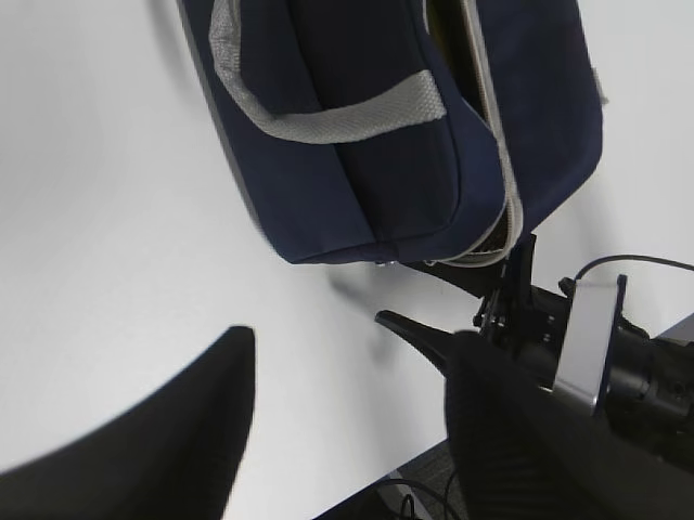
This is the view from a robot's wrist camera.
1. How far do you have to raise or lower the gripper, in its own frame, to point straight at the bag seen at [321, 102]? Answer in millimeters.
The up/down offset of the bag seen at [321, 102] from the tool axis, in the end effector's frame, is 42 millimeters up.
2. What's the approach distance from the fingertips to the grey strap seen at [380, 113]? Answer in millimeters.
Something like 125 millimeters.
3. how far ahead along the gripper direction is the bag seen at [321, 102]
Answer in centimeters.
The bag seen at [321, 102]: 16.9 centimeters.
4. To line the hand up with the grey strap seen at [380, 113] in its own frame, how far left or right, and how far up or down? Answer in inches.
In the gripper's own frame, pointing the fingers straight at the grey strap seen at [380, 113] calls for a shift of 0.4 inches right and 1.7 inches up.
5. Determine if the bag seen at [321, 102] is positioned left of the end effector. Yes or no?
Yes
